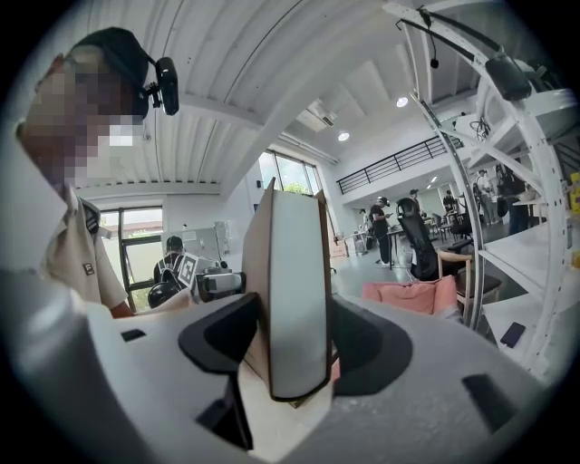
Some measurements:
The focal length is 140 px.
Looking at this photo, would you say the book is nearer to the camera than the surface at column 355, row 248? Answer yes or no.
Yes
